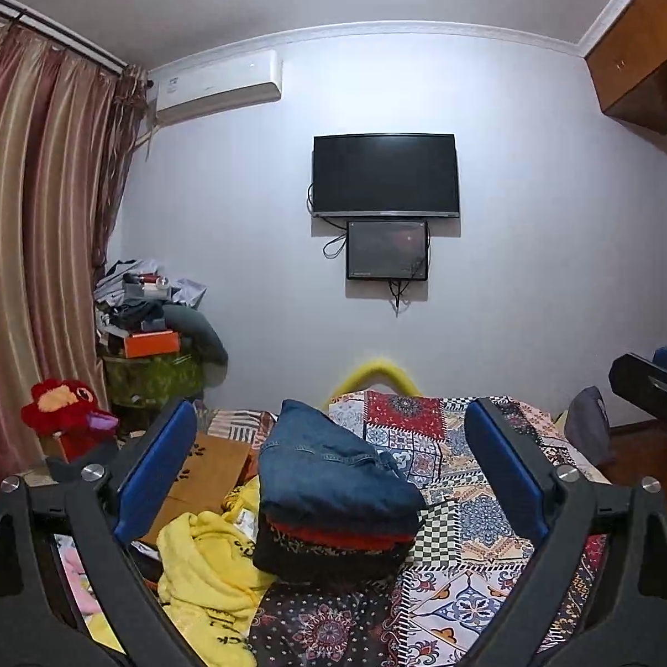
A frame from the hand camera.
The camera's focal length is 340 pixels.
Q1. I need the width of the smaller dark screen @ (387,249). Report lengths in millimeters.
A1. 373 millimeters

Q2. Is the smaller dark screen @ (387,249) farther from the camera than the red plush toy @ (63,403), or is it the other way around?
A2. the smaller dark screen

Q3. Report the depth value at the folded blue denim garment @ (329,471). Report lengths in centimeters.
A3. 43.1 centimeters

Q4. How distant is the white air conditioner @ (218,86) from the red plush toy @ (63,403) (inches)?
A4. 68.8 inches

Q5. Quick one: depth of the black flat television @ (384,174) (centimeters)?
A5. 152.0 centimeters

